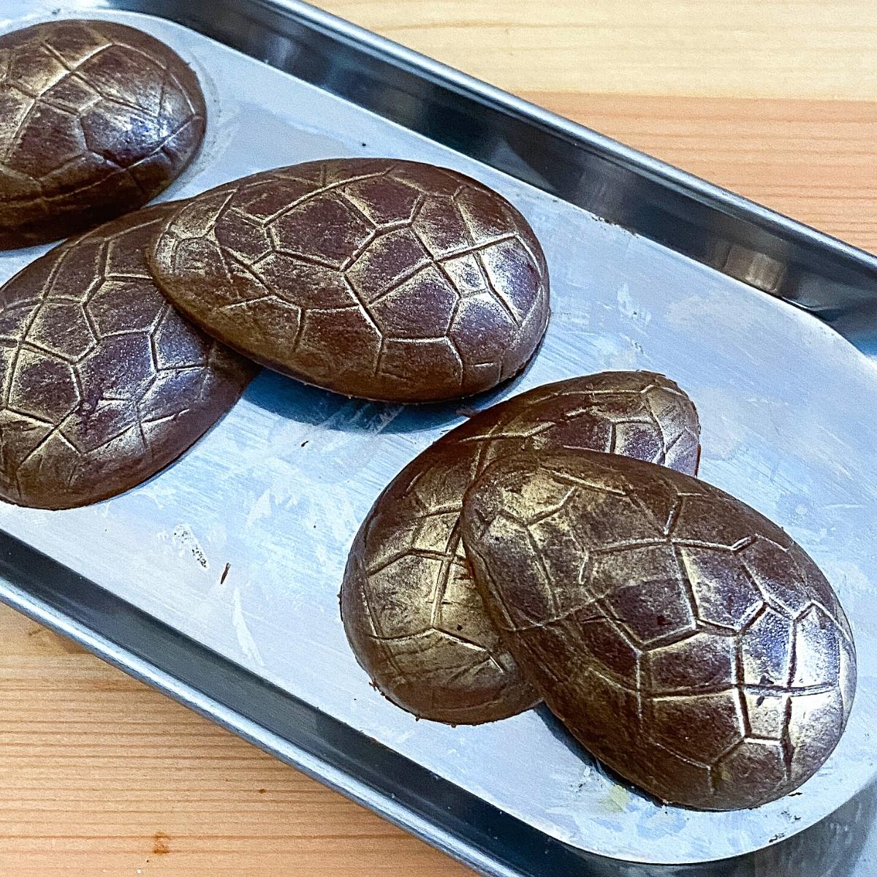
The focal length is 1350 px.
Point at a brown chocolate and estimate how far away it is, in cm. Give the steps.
Pixel: (362, 278)
Edges: (155, 246), (544, 302)
Size in pixels = √((544 − 155)² + (302 − 246)²) = 393 px
Real size ≈ 12.1 cm
Distance = focal length × real size ÷ size in pixels = 1350 × 12.1 ÷ 393 = 41.6 cm
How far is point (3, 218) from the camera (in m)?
0.453
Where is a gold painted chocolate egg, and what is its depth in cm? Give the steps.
Pixel: (665, 623)
Edges: (482, 475), (826, 756)
Size in pixels = √((826 − 482)² + (756 − 475)²) = 444 px
Real size ≈ 11.9 cm
Distance = focal length × real size ÷ size in pixels = 1350 × 11.9 ÷ 444 = 36.2 cm
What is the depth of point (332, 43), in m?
0.495
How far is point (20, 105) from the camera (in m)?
0.436
